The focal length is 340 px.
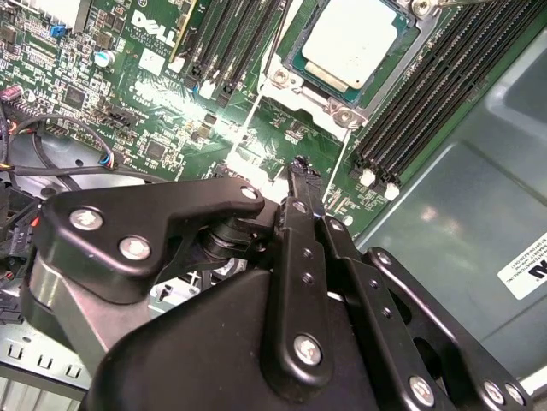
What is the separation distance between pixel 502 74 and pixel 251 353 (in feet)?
0.736

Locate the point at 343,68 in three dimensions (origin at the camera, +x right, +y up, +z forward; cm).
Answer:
(4.1, 7.8, 19.4)

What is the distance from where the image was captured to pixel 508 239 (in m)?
0.151

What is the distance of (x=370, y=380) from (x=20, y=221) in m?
0.197

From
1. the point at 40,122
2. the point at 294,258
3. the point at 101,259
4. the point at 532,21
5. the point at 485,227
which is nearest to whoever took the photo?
the point at 101,259

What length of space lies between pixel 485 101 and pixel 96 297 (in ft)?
0.763

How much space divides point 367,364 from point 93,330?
5.7cm

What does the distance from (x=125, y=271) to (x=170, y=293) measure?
0.456 ft

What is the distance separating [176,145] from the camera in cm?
23.0

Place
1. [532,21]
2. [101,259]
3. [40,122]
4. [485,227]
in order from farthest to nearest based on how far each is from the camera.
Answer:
1. [40,122]
2. [532,21]
3. [485,227]
4. [101,259]

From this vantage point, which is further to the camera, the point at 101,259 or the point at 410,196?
the point at 410,196

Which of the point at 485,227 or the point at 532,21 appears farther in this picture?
the point at 532,21

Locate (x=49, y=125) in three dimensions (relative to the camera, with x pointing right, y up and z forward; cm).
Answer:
(-14.9, 5.2, 22.5)

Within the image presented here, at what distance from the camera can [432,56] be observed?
0.642 ft

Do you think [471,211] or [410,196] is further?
[410,196]

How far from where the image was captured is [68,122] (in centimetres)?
22.3

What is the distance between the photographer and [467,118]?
0.701 ft

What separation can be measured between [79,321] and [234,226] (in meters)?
0.054

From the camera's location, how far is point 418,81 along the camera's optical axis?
0.667ft

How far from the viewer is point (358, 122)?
21.6 centimetres

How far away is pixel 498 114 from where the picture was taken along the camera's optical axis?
0.193 metres

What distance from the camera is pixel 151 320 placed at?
0.064m

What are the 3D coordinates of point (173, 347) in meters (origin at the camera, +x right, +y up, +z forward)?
(-0.017, -0.025, 0.058)
